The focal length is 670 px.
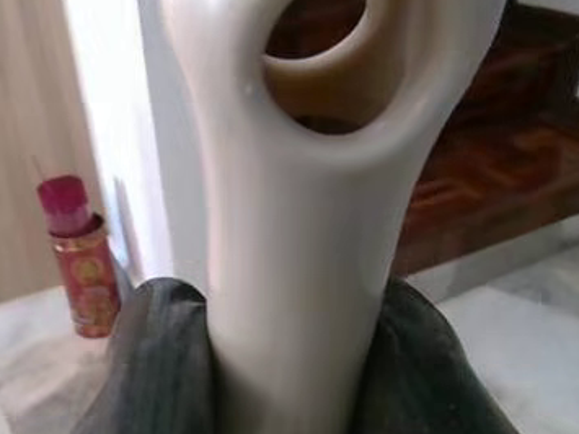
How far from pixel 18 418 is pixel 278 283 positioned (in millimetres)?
1115

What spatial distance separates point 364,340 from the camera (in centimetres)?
7.9

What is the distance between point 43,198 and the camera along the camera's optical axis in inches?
42.80

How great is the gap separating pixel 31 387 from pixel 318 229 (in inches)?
46.01

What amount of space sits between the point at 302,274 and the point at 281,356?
1.2cm

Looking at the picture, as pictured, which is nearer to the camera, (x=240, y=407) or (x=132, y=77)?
(x=240, y=407)

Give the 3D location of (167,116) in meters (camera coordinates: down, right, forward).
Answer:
(-0.127, -0.157, 0.857)

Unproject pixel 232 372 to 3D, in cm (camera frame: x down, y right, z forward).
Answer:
(1.8, -0.7, 7.8)

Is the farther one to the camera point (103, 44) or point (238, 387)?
point (103, 44)

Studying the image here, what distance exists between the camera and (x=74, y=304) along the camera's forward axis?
3.878ft

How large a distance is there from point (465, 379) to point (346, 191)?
0.027 m

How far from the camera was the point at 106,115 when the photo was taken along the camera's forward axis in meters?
1.053

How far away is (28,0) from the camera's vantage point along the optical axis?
1.088 m

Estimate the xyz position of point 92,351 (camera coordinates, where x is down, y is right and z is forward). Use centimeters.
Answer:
(24.6, -36.3, 118.3)

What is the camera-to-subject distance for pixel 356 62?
0.225 feet

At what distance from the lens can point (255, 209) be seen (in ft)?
0.215

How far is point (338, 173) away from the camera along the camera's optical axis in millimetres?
63

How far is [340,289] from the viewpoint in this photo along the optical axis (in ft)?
0.233

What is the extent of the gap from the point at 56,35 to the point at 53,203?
28.8 cm

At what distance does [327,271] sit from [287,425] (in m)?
0.024
